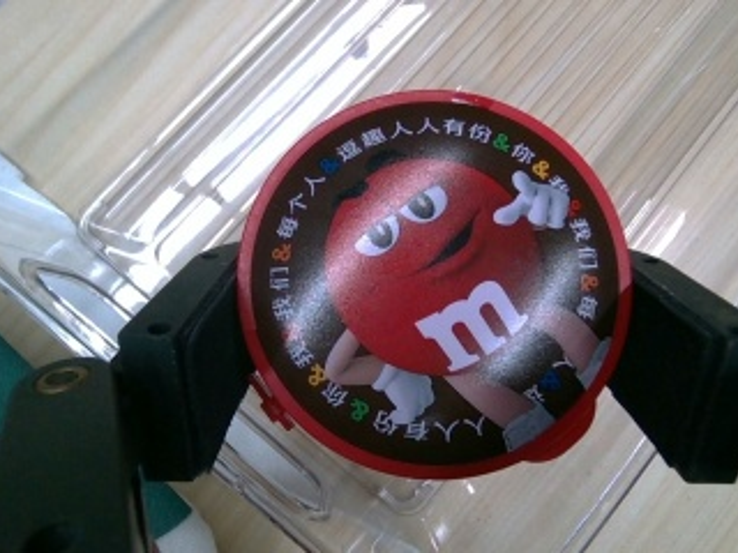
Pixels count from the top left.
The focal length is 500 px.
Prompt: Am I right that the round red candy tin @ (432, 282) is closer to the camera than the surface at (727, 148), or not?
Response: yes

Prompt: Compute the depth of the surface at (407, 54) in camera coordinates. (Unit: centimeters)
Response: 18.9 cm

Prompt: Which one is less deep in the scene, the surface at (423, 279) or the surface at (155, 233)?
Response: the surface at (423, 279)

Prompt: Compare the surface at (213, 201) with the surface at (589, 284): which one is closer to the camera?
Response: the surface at (589, 284)

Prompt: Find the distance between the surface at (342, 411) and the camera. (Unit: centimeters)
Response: 8.4 cm

